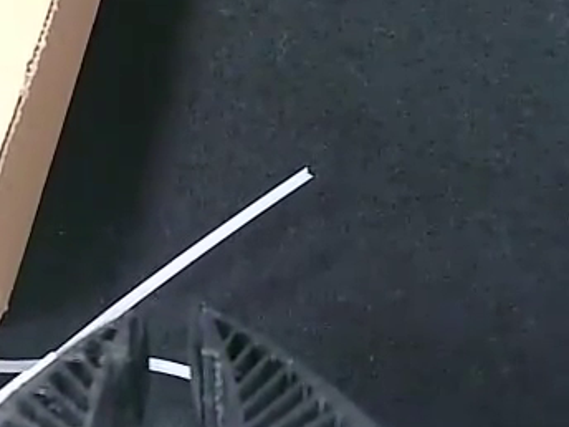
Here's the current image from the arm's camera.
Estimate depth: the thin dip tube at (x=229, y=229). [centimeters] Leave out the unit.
21.2
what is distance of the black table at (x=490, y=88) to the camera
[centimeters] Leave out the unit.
24.5
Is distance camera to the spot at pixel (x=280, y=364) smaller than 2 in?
no
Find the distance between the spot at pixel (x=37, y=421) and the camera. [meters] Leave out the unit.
0.101
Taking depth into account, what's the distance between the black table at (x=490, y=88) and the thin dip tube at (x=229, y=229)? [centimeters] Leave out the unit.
9.7
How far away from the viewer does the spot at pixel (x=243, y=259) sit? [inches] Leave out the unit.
8.2
